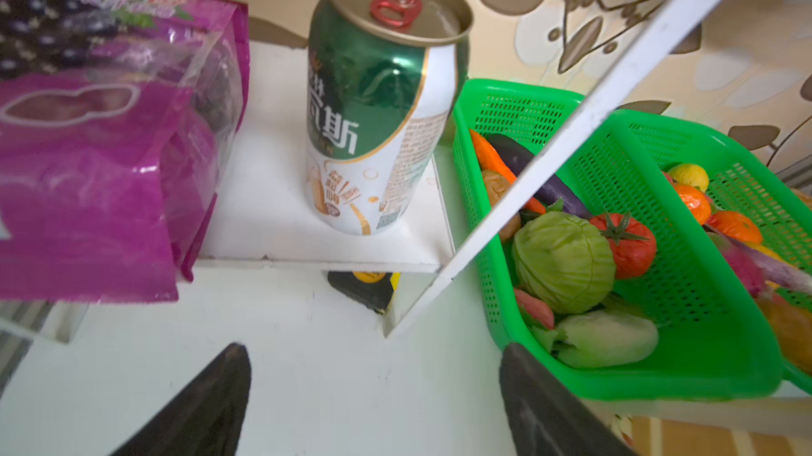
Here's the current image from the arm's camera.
Turning the camera which way, left or right, would succeed in moving the purple grape packet located at <75, 142> toward the centre of the frame?
Answer: Left.
If this photo were rotated 90 degrees clockwise, would the can located at <380, 104> be below or above the purple grape packet located at <75, 142>?
Answer: Below.
